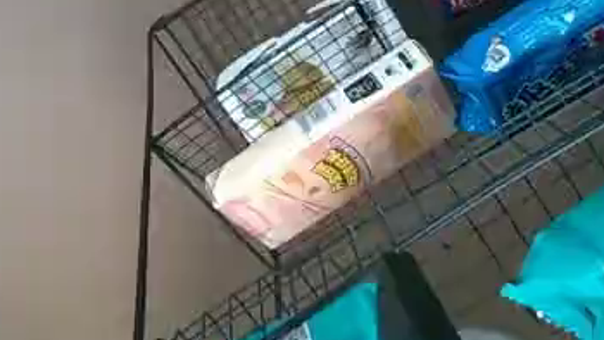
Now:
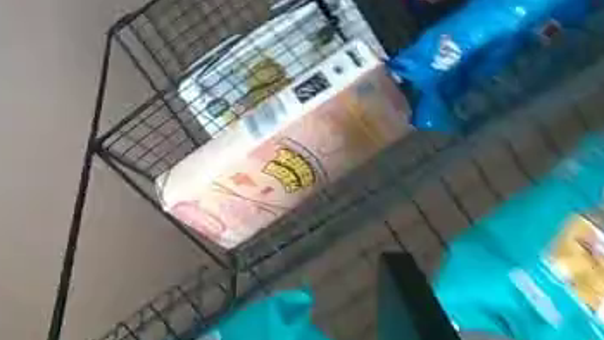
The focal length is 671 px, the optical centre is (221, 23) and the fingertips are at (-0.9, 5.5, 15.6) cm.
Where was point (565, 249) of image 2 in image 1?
out of view
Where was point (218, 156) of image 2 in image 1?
[269, 155]
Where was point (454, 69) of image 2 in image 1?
[504, 72]
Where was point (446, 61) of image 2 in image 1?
[496, 64]
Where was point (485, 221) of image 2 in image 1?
[570, 217]
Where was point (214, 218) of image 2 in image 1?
[261, 217]
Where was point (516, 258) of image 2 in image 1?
out of view
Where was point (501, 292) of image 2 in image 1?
[594, 284]
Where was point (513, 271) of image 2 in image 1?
out of view
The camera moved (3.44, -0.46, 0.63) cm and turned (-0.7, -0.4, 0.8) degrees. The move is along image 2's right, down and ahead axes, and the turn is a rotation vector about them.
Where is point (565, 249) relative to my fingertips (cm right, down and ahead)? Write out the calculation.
Match in image 1: out of view, so can't triangulate
Estimated depth ≈ 20.0 cm
Right of the camera ≈ 10.4 cm
Down from the camera ≈ 6.8 cm
From the fingertips = (right, down, depth) − fingertips = (10.4, 6.8, 20.0) − (-0.9, 5.5, 15.6) = (11.3, 1.3, 4.4) cm
Between the fingers? no
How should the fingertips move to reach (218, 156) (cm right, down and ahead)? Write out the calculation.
Match in image 1: (269, 155)
Lens distortion: small
With the camera's turn undone = (269, 155) rotated by (0.7, 0.4, -0.8) degrees = (275, 146)
Parallax in x = 275 − 218 = 57 px
Pixels from centre = 275 − 221 = 54 px
Depth = (focal length × move right − pixels from centre × move ahead) ÷ parallax = (671 × 3.44 − 54 × 0.63) ÷ 57 = (2308.24 − 34.02) ÷ 57 = 2274.22 ÷ 57 = 39.9 cm
Right of the camera = (x − centre x) × depth ÷ focal length = (218 − 221) × 39.9 ÷ 671 = -0.2 cm
Down from the camera = (y − centre y) × depth ÷ focal length = (156 − 23) × 39.9 ÷ 671 = 7.9 cm
From the fingertips = (right, down, depth) − fingertips = (-0.2, 7.9, 39.9) − (-0.9, 5.5, 15.6) = (0.7, 2.4, 24.3) cm
Between the fingers? no
